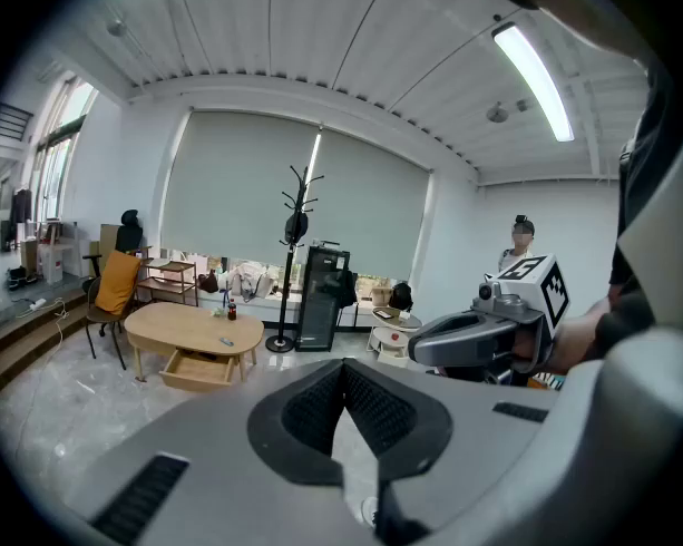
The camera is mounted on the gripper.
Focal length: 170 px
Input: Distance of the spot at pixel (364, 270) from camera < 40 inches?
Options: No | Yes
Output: No
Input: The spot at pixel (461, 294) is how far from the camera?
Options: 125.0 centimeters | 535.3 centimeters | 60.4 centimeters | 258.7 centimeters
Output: 258.7 centimeters
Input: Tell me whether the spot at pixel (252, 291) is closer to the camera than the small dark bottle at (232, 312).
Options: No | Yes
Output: No
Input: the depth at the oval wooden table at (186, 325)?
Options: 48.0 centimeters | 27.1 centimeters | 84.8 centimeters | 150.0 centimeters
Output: 84.8 centimeters
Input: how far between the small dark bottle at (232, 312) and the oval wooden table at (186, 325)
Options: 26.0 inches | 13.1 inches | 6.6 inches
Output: 13.1 inches
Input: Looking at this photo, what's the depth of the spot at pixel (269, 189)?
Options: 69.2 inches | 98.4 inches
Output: 69.2 inches
